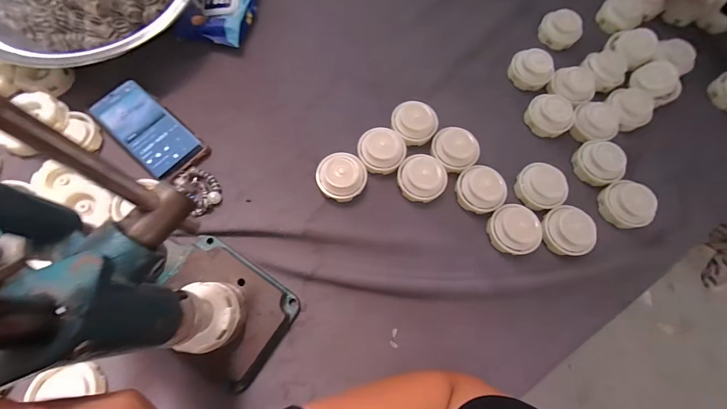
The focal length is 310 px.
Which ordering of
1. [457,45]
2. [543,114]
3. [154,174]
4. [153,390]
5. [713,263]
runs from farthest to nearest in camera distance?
1. [713,263]
2. [457,45]
3. [543,114]
4. [154,174]
5. [153,390]

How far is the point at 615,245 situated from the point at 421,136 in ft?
0.968

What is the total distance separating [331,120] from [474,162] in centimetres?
20.4

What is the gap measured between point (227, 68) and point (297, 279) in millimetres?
331

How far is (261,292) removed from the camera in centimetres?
34.0

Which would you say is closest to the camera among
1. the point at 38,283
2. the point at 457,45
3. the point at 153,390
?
the point at 38,283

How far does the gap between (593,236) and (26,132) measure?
500 millimetres

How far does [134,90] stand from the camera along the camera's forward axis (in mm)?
432

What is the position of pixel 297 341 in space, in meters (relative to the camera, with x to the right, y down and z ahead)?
(-0.075, 0.157, 0.353)

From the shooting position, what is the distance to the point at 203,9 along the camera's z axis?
47.9 cm

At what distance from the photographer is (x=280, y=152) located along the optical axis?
1.408 ft

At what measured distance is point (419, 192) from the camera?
1.293 ft

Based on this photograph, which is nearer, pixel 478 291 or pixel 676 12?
pixel 478 291

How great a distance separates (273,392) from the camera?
1.094ft

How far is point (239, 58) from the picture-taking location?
1.547 feet

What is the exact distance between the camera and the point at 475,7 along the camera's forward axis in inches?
20.93

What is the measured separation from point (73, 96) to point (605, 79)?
2.555ft

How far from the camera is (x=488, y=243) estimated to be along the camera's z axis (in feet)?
1.313

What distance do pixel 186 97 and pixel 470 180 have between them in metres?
0.412

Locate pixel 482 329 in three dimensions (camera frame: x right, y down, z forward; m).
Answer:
(0.137, 0.144, 0.356)

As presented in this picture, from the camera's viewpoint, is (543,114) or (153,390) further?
(543,114)

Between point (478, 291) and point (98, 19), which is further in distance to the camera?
point (98, 19)

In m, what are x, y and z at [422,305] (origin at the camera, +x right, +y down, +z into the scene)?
(0.071, 0.121, 0.369)
